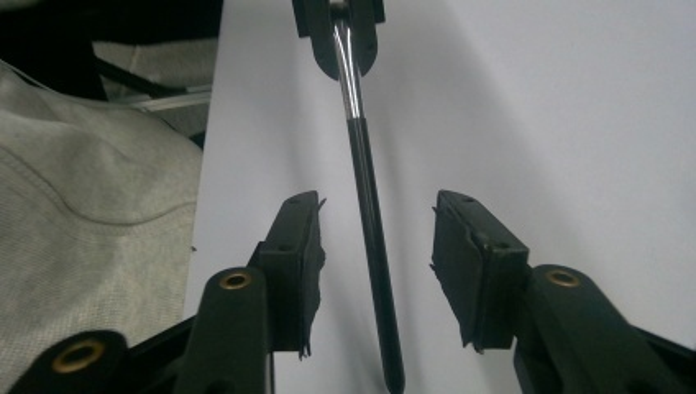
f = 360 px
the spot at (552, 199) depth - 18.1 cm
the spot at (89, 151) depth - 24.7 cm
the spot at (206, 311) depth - 6.1 cm
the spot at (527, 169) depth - 19.2 cm
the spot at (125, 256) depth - 21.4 cm
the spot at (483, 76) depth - 23.8 cm
